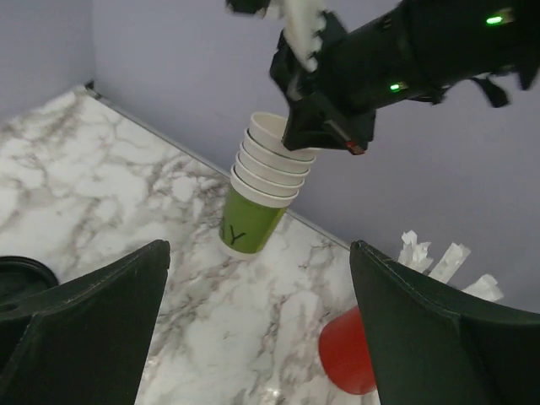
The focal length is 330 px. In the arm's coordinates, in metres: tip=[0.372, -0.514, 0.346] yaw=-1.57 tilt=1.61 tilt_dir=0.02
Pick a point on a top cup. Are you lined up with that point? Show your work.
Top cup: pixel (267, 131)
Going straight down, the gripper lands at: (166, 400)
Error right in the picture ≈ 0.028 m
Error up in the picture ≈ 0.202 m
Picture right, in the arm's axes = (cos(yaw), sin(yaw)) = (cos(-1.57), sin(-1.57)) = (0.001, -1.000)
Picture up, in the arm's axes = (-sin(yaw), cos(yaw)) = (1.000, 0.001)
Move = error right · picture right + error up · picture up = 0.028 · (0.001, -1.000) + 0.202 · (1.000, 0.001) = (0.202, -0.028) m
Goal = tip + move = (0.372, -0.514) + (0.202, -0.028) = (0.574, -0.542) m
Length of the move = √(0.202² + (-0.028)²) = 0.204 m
Lined up (within 0.02 m)? 0.204 ≥ 0.02, so no
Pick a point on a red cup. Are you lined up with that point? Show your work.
Red cup: pixel (343, 352)
Going straight down, the gripper lands at: (166, 400)
Error right in the picture ≈ 0.203 m
Error up in the picture ≈ 0.059 m
Picture right, in the arm's axes = (cos(yaw), sin(yaw)) = (cos(-1.57), sin(-1.57)) = (0.001, -1.000)
Picture up, in the arm's axes = (-sin(yaw), cos(yaw)) = (1.000, 0.001)
Move = error right · picture right + error up · picture up = 0.203 · (0.001, -1.000) + 0.059 · (1.000, 0.001) = (0.059, -0.203) m
Goal = tip + move = (0.372, -0.514) + (0.059, -0.203) = (0.431, -0.717) m
Length of the move = √(0.059² + (-0.203)²) = 0.211 m
Lined up (within 0.02 m)? 0.211 ≥ 0.02, so no
